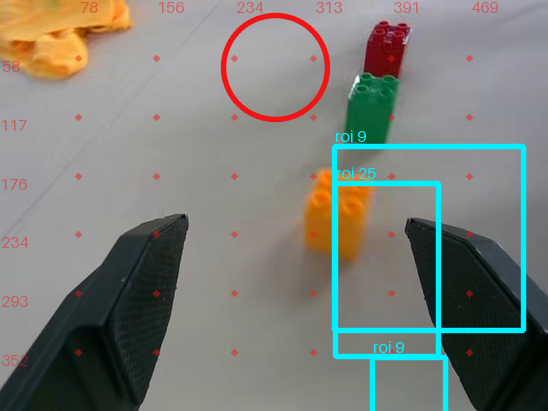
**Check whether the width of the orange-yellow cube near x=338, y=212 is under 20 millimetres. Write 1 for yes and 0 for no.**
0

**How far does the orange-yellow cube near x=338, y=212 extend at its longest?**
roughly 47 millimetres

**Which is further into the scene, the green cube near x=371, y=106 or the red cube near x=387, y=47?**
the red cube

